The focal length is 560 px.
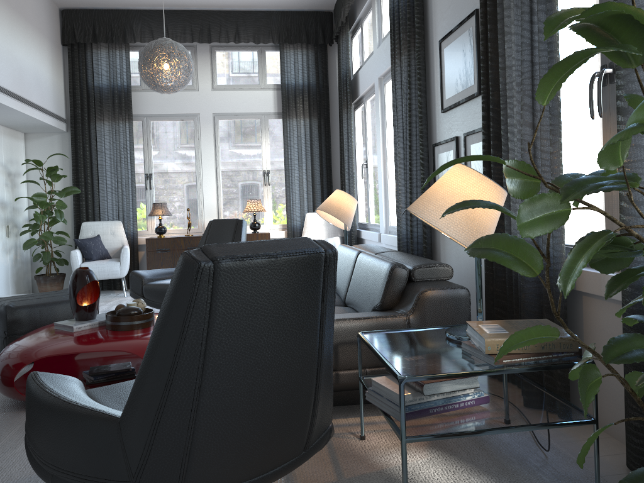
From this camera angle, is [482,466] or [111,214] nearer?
[482,466]

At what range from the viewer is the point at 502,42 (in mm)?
2563

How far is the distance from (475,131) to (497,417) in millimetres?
1817

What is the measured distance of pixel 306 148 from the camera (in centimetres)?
687

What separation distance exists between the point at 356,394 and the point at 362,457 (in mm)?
502

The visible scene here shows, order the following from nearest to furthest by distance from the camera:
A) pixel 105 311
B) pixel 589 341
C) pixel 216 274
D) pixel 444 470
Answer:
pixel 216 274 < pixel 444 470 < pixel 589 341 < pixel 105 311

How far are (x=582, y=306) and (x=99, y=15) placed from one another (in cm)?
621

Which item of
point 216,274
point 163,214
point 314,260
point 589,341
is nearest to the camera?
point 216,274

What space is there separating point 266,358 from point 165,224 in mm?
5835

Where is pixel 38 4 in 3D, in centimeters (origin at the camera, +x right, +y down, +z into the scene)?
(-295, -223, 578)

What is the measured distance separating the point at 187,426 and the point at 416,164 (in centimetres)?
304

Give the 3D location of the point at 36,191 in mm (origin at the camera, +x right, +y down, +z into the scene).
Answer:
(-3360, -326, 6566)

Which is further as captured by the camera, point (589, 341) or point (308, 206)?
point (308, 206)

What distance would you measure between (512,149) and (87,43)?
5665 mm

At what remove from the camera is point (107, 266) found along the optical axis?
233 inches

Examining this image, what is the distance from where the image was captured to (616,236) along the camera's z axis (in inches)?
39.9

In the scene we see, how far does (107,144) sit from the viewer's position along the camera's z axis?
653 centimetres

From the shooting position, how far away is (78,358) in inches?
131

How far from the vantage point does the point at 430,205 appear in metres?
1.87

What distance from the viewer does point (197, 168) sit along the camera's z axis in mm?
6811

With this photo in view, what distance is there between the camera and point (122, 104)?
6557 mm

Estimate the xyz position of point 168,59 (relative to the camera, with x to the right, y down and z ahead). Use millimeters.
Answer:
(-1390, -1449, 5057)
